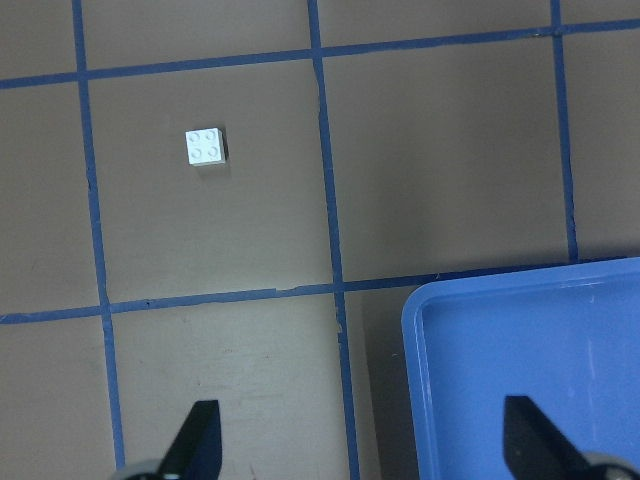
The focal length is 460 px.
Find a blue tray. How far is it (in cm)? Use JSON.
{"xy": [550, 335], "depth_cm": 47.1}
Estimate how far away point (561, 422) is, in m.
0.47
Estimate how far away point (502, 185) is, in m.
0.47
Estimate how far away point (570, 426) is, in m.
0.47
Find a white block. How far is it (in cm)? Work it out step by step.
Pixel: (205, 144)
Opposite edges: (187, 149), (223, 145)
Span in pixels = sqrt((223 - 187)^2 + (149 - 145)^2) = 36 px
True span: about 3.6 cm
Distance = focal length * true span / span in pixels = 460 * 3.6 / 36 = 46.0 cm
